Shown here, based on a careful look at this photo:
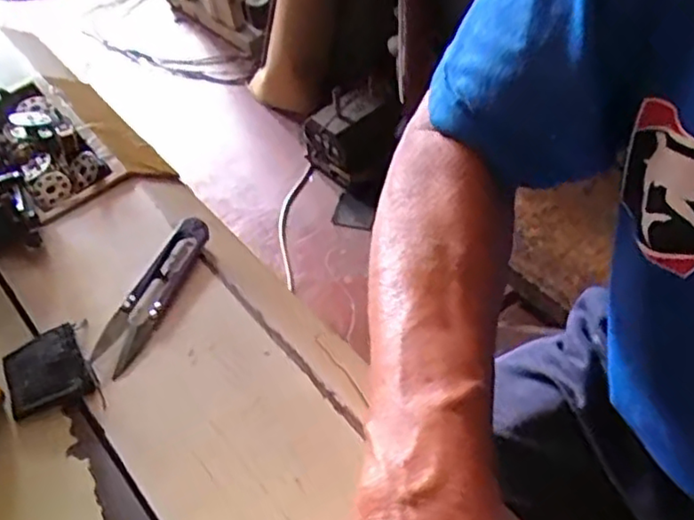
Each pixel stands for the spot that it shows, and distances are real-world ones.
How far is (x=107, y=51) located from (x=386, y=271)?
1645 mm

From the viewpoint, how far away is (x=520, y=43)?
0.304 metres

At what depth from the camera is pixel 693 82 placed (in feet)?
0.871

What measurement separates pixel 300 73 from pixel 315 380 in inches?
47.55

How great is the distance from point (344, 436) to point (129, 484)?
0.328ft

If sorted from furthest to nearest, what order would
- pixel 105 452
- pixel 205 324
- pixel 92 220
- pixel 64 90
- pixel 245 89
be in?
pixel 245 89 > pixel 64 90 > pixel 92 220 > pixel 205 324 > pixel 105 452

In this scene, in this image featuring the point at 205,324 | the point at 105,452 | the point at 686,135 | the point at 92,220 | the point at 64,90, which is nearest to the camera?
the point at 686,135

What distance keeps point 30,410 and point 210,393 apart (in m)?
0.088

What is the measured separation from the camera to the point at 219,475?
29.3 centimetres

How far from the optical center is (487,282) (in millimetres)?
314

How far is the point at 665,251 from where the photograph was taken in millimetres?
300

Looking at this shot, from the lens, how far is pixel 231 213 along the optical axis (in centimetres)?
141.8

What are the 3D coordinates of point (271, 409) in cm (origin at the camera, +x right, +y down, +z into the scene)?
(-3.6, 7.1, 31.1)

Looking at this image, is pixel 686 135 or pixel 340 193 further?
pixel 340 193

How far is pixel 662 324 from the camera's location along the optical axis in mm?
330

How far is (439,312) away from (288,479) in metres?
0.100

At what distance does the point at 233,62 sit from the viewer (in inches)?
71.32

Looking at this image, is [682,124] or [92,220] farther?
[92,220]

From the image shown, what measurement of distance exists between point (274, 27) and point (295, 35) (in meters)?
0.093

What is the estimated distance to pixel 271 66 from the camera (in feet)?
5.155

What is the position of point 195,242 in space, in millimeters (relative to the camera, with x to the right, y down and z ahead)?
(-87, -10, 377)

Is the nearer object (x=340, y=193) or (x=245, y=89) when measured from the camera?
(x=340, y=193)

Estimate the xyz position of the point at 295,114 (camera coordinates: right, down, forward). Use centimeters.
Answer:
(-12.7, -35.7, 160.6)
